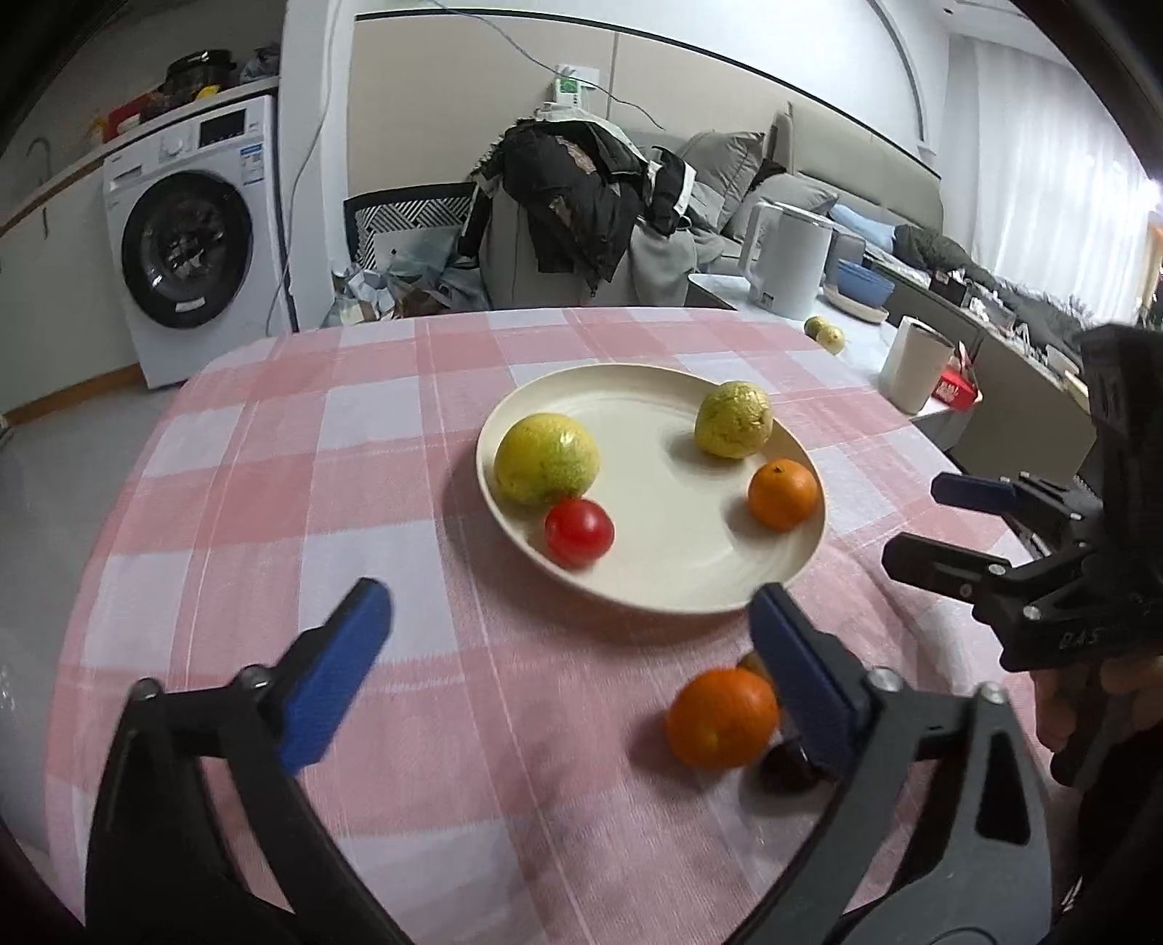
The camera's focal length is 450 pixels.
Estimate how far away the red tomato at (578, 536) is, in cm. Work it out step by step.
Actual size ~ 3.1 cm
Endpoints: (551, 509), (600, 558)
Size in the image = sqrt((600 - 551)**2 + (558 - 509)**2) = 69 px
Depth = focal length * actual size / size in the image = 450 * 3.1 / 69 = 20.2 cm
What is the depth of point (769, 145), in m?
1.66
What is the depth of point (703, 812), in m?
0.12
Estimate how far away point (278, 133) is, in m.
0.78
